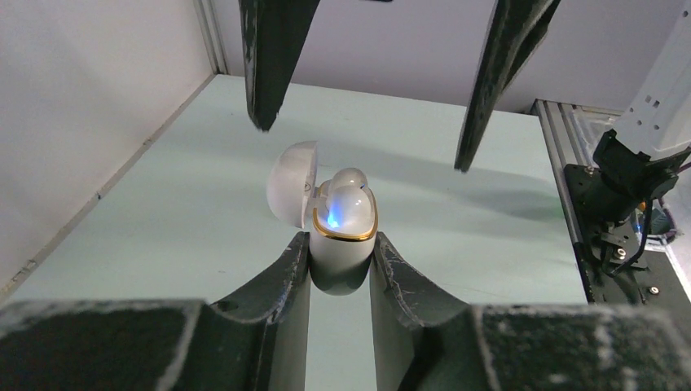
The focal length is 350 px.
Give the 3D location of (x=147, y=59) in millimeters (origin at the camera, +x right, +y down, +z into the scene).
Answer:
(-360, -245, 623)

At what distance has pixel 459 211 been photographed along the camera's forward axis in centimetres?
53.6

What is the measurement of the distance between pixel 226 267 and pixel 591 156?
63.8 centimetres

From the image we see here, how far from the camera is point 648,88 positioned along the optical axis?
1.267ft

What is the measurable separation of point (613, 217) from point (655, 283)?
96 millimetres

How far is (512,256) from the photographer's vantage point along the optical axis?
1.584 ft

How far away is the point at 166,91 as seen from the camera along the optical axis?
0.686 metres

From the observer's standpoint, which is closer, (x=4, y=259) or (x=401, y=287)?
(x=401, y=287)

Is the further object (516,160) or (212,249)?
(516,160)

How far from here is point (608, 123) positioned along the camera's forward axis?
2.280 ft

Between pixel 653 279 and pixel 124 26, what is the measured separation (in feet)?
2.831

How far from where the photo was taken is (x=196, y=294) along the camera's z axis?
43.5cm

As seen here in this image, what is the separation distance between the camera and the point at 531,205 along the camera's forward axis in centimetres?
54.8

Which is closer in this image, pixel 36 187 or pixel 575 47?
pixel 36 187

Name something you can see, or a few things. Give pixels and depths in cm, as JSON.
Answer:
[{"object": "white charging case", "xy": [342, 257], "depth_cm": 11.4}]

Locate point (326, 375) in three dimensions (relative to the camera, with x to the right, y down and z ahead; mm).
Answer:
(-23, 193, 375)

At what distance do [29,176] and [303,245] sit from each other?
52.3 cm

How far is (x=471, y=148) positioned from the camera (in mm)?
118
